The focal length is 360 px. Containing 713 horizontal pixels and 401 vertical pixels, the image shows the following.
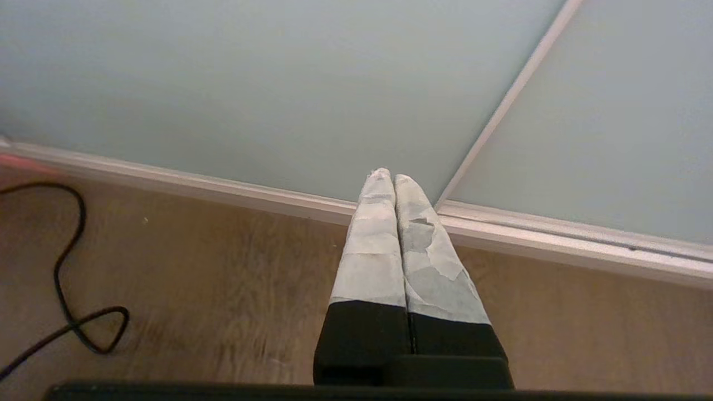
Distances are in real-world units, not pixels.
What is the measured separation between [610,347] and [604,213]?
13.48 inches

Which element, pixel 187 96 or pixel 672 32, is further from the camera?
pixel 187 96

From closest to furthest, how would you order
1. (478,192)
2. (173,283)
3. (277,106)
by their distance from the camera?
1. (277,106)
2. (478,192)
3. (173,283)

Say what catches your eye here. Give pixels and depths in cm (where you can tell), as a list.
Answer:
- floor rail [557, 239]: 72.2 cm
- cable [57, 278]

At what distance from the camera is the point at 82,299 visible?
67.4cm

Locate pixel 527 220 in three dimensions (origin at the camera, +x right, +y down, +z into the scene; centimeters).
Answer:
(31.7, 3.3, 66.7)

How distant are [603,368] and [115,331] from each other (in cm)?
97.2

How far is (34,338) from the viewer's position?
0.638 metres

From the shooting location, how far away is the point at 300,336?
69.3 cm

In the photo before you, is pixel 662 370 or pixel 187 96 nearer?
pixel 187 96

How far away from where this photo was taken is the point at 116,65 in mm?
480

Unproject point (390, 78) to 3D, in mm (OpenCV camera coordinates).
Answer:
(40, -153, 439)

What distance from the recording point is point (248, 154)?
24.74 inches

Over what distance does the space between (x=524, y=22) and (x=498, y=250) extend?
55.8cm

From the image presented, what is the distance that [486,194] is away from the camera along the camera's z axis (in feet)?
1.979

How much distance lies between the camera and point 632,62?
0.345 metres

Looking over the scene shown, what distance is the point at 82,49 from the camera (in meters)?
0.460

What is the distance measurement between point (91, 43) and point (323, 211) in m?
0.468
